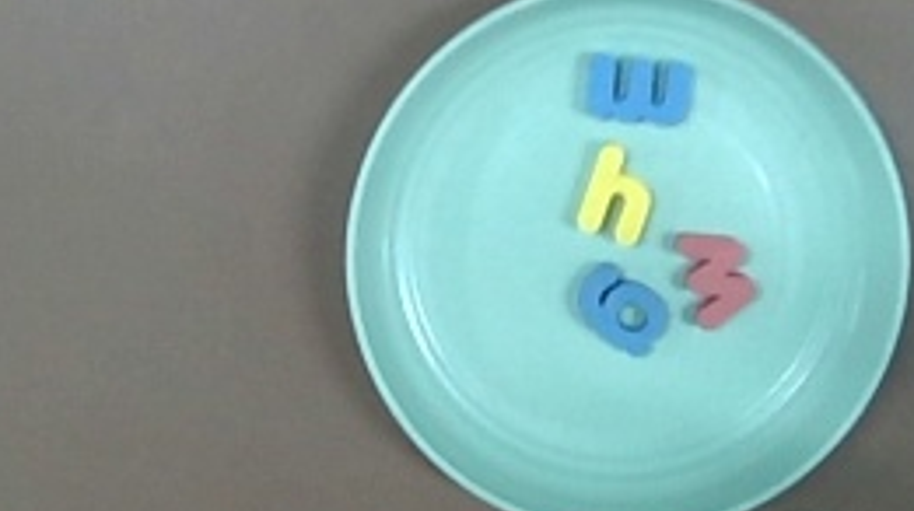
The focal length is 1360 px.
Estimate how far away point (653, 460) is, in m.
0.500
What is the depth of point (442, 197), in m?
0.499
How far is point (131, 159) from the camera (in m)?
0.506
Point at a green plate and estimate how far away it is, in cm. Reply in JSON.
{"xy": [509, 365], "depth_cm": 50.2}
